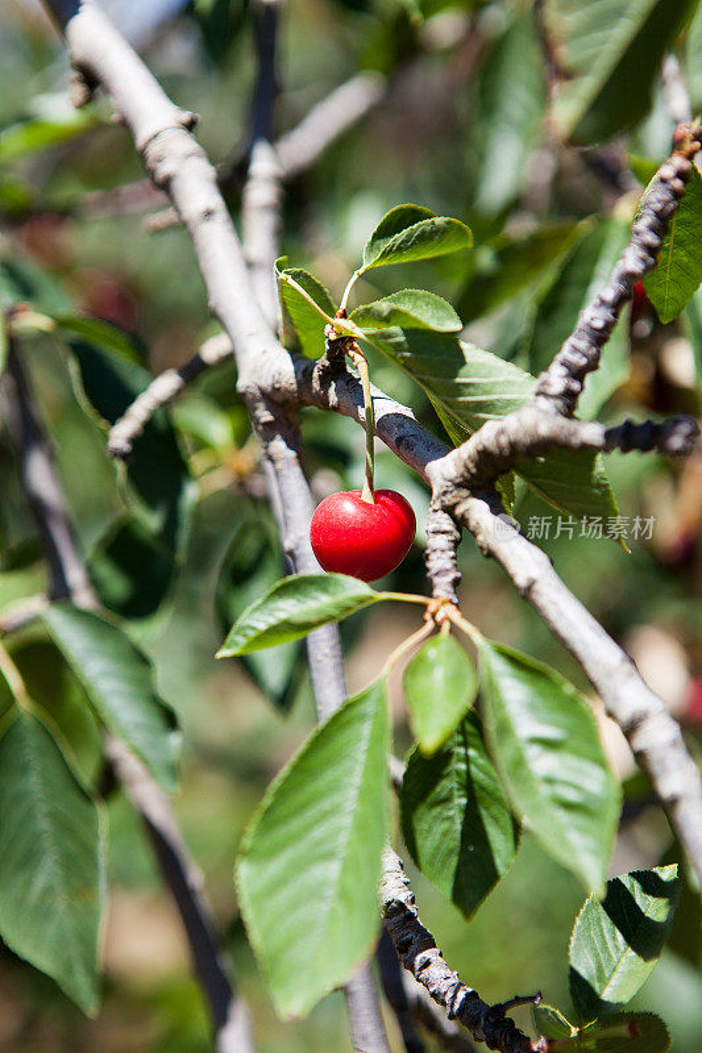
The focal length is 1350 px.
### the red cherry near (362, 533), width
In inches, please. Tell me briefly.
0.9 inches, roughly.

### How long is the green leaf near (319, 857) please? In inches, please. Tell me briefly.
That's around 2.4 inches.

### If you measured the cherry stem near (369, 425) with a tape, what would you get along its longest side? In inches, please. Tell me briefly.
Looks like 1.2 inches.

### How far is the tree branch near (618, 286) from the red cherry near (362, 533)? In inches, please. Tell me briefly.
That's roughly 2.9 inches.

